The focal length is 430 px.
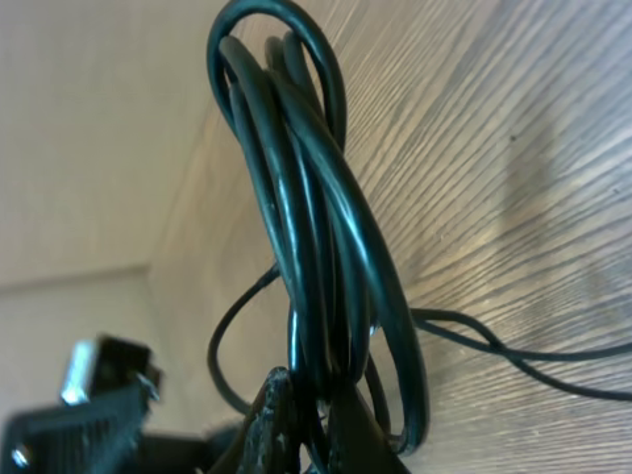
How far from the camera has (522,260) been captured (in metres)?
0.27

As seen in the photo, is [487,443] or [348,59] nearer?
[487,443]

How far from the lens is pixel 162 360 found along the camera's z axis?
991 millimetres

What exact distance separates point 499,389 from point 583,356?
0.07m

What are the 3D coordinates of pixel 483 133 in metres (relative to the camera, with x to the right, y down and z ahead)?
(0.111, -0.069, 0.280)

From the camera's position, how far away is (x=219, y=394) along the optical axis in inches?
30.27

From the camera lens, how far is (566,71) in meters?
0.23

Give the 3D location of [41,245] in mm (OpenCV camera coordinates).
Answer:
(-501, 15, 786)

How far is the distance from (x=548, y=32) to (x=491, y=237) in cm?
12.8

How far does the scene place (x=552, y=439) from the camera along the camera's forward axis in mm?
274

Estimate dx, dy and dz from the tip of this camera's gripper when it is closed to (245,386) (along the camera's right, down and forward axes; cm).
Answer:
(-11.0, 19.7, 56.9)

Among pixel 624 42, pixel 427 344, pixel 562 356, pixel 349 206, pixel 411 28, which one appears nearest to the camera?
pixel 349 206

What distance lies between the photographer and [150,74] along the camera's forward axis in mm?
531

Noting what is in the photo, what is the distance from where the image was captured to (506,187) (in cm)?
27.3

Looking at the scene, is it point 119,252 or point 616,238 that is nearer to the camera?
point 616,238

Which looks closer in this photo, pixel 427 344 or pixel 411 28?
pixel 411 28

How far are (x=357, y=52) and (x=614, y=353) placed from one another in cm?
28.8

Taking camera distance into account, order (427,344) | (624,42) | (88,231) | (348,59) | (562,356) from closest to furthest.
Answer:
(624,42), (562,356), (427,344), (348,59), (88,231)

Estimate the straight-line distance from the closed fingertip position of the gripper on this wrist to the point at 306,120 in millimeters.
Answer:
58

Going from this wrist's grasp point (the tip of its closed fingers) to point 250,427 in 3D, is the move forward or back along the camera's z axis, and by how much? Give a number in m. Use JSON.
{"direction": "back", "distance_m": 0.027}

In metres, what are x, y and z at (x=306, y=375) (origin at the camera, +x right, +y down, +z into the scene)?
(-0.002, 0.028, 0.085)

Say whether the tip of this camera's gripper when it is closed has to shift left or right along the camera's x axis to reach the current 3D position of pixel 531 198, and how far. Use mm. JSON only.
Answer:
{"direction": "right", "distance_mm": 132}

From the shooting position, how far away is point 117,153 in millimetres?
638

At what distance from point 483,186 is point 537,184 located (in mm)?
37

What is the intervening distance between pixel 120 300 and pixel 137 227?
254 millimetres

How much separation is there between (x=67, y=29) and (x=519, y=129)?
0.45 meters

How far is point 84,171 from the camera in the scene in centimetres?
64.7
